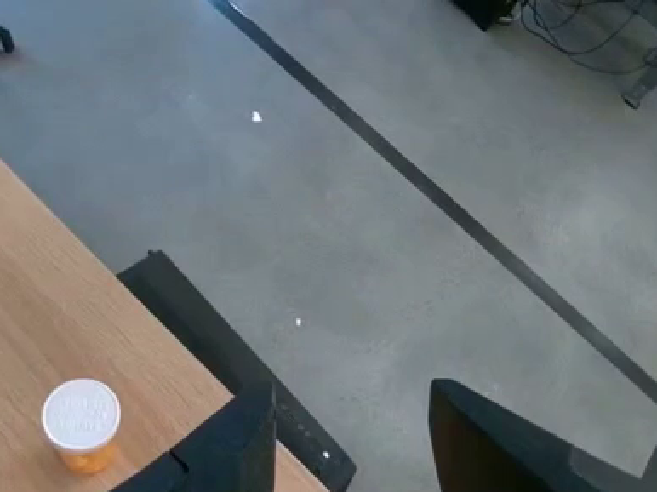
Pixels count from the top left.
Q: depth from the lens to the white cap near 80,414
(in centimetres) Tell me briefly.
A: The depth of the white cap near 80,414 is 19.7 centimetres.
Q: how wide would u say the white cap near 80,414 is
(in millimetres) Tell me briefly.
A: In reality, the white cap near 80,414 is 26 millimetres wide.
